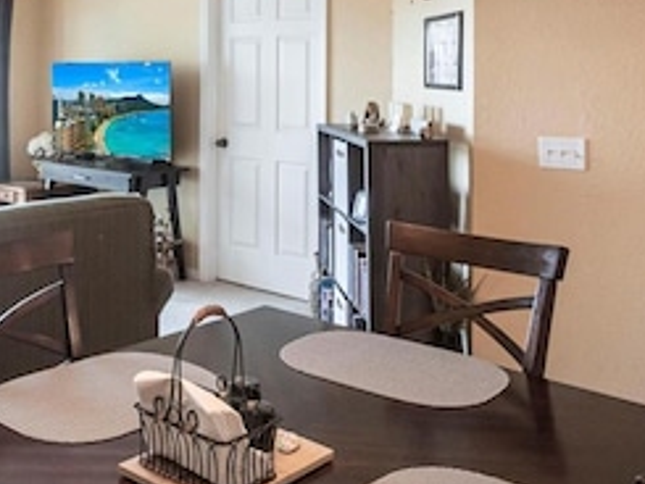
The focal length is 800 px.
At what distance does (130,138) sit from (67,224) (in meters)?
2.83

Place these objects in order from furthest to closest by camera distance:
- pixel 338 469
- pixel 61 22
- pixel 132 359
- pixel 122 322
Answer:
1. pixel 61 22
2. pixel 122 322
3. pixel 132 359
4. pixel 338 469

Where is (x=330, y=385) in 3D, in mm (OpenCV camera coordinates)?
(9, 276, 1644)

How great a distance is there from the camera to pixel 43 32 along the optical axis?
20.6ft

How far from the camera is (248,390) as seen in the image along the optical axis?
4.21 feet

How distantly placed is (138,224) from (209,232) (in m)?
2.53

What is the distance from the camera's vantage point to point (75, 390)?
156 cm

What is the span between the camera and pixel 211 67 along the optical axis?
5.30 meters

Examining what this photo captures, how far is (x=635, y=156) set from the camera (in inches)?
114

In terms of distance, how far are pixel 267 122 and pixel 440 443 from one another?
3.90 metres

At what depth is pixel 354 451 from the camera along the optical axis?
4.51 feet

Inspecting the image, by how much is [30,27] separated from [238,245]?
2.64m

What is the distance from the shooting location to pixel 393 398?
1593 mm

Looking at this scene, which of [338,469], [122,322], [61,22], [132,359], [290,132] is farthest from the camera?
[61,22]

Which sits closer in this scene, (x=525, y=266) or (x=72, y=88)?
(x=525, y=266)

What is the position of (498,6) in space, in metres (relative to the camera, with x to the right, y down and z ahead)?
(0.67, -0.91, 3.07)

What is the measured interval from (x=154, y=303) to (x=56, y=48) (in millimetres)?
3919

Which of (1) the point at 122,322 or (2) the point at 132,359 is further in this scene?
(1) the point at 122,322

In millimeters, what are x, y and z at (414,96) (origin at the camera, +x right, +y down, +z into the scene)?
(439, -721, 3924)

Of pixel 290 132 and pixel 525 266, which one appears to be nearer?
pixel 525 266

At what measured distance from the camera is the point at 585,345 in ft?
10.1

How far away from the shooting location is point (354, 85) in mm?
4554

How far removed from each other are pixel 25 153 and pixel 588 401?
18.4 ft
